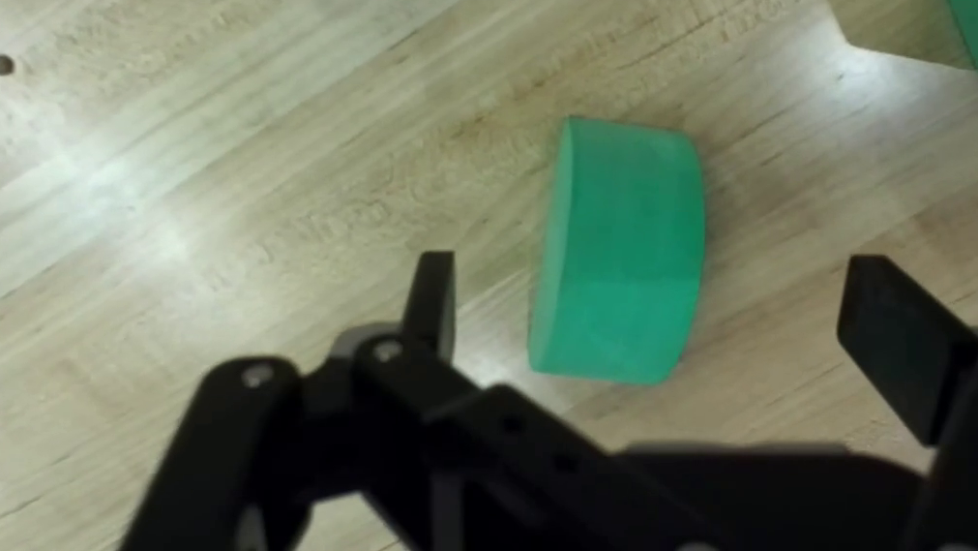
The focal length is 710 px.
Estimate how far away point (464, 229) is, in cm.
24.5
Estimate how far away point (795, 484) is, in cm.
8.9
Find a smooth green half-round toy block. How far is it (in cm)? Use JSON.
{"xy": [628, 256], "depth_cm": 18.4}
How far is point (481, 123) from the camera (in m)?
0.234
